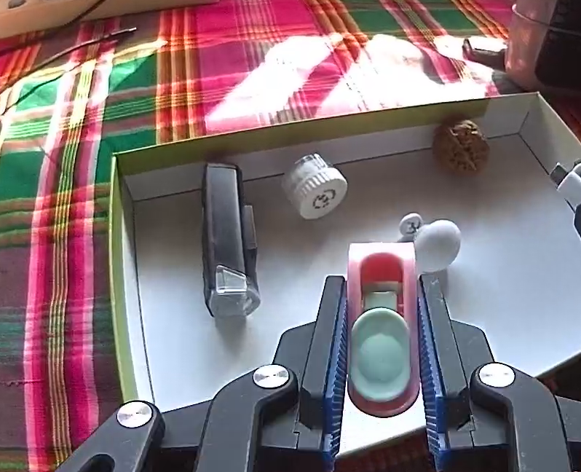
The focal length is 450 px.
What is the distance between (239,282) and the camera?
0.173 meters

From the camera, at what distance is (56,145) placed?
248mm

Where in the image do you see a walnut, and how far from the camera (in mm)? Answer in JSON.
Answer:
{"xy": [459, 145], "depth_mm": 217}

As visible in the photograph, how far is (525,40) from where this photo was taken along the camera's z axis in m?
0.248

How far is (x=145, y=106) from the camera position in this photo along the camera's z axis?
0.264 metres

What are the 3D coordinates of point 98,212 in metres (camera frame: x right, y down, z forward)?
(-0.101, -0.009, 0.221)

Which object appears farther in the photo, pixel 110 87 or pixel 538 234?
pixel 110 87

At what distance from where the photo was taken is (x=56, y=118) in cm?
26.1

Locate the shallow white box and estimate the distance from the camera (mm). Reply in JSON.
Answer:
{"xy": [127, 256], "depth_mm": 190}

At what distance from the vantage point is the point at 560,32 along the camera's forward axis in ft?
0.745

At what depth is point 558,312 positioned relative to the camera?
0.188 m

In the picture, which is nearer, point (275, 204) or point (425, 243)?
point (425, 243)

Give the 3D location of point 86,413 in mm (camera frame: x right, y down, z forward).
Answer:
(-89, 76, 167)

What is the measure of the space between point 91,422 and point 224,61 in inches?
9.27

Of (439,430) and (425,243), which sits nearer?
(439,430)

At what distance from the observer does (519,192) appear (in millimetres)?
229

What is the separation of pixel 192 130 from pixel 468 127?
0.510ft

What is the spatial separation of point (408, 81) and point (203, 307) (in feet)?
0.660

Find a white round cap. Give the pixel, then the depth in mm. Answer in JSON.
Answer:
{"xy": [316, 185], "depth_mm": 198}

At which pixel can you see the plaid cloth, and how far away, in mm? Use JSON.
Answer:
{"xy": [39, 130], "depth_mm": 255}

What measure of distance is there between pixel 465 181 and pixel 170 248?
0.524ft
